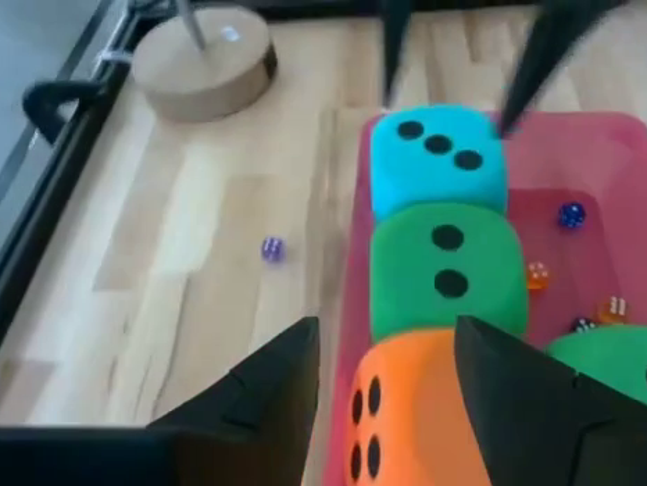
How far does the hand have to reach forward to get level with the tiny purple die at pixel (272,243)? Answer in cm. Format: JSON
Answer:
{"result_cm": 21.7}
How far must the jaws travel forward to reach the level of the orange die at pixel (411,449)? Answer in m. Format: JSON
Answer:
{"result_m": 0.037}
